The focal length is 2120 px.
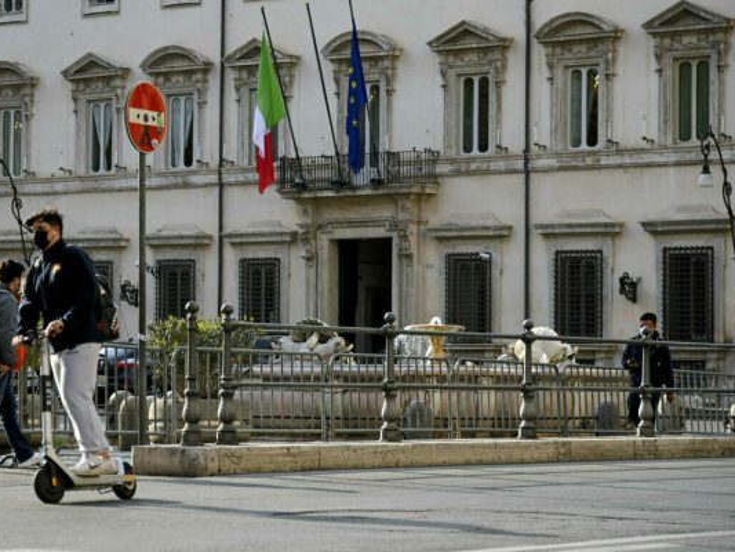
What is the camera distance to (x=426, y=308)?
4720 centimetres

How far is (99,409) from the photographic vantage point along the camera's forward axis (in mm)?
20125

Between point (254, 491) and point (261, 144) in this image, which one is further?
point (261, 144)

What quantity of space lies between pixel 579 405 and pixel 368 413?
317 cm

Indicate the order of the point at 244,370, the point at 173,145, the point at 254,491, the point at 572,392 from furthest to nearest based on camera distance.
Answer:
the point at 173,145 > the point at 572,392 > the point at 244,370 > the point at 254,491

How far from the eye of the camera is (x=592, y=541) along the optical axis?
11258mm

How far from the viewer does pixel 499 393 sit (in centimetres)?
2187

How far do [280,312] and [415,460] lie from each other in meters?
30.1

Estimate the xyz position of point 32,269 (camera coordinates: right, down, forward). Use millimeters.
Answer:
(-2227, -41, 14065)

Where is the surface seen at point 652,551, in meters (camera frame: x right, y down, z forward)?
(1.45, 1.39, 10.74)

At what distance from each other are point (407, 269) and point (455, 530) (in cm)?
3524

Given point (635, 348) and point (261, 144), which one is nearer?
point (635, 348)

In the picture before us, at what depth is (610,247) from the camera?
4472cm

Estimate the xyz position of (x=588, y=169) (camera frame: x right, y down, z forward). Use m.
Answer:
(4.69, -2.27, 45.03)

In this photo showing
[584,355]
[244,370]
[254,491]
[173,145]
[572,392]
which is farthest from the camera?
[173,145]

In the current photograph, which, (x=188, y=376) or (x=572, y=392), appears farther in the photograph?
(x=572, y=392)

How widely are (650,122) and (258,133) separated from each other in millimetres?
8235

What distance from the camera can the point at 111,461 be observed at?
13756mm

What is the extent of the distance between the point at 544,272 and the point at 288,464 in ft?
93.1

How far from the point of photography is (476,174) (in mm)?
46391

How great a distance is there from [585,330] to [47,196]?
49.9 ft

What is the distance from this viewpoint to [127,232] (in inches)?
2020

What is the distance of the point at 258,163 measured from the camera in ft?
149
